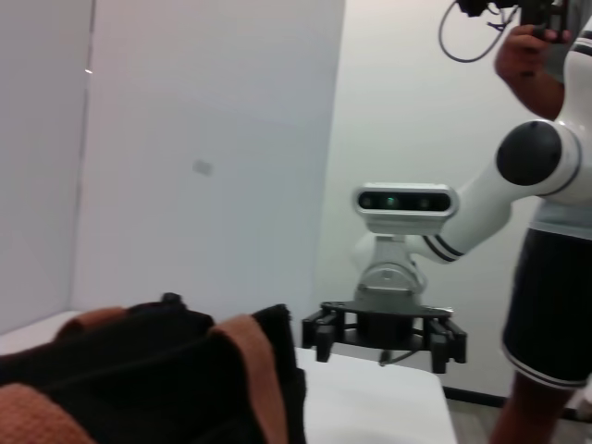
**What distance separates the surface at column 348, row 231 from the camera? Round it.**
Around 192 centimetres.

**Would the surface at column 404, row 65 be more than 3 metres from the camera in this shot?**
no

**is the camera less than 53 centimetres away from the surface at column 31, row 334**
no

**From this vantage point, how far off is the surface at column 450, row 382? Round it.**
Close to 220 centimetres.

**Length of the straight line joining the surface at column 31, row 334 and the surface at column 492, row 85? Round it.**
Just about 163 centimetres.

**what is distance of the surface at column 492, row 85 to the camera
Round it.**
It's about 188 centimetres away.

